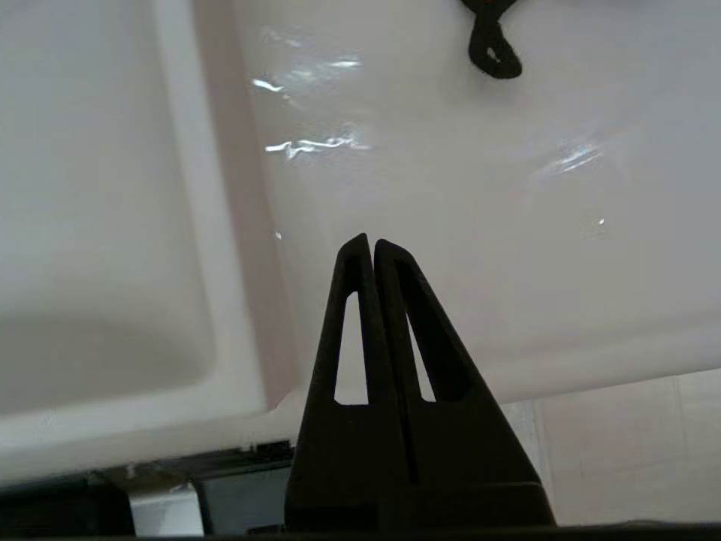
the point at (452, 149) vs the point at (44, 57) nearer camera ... The point at (452, 149).
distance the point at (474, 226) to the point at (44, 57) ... 26.2 cm.
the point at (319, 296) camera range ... 23.8 cm.
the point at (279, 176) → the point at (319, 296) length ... 6.2 cm.
